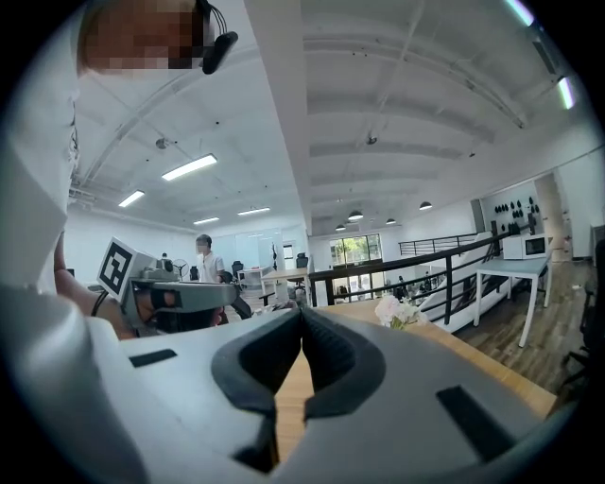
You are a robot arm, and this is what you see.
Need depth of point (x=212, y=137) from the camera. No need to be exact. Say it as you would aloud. Two hundred twenty-four centimetres
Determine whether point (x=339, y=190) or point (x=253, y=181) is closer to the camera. Point (x=253, y=181)
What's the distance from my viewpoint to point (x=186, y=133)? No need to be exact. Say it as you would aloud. One hundred ninety-one centimetres
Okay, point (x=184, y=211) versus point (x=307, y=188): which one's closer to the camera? Point (x=307, y=188)
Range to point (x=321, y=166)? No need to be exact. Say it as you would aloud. Three hundred ninety-seven centimetres
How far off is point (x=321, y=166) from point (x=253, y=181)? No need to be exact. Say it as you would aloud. Two hundred twenty-one centimetres
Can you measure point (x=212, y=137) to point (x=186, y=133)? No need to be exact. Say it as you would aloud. Fifty-two centimetres
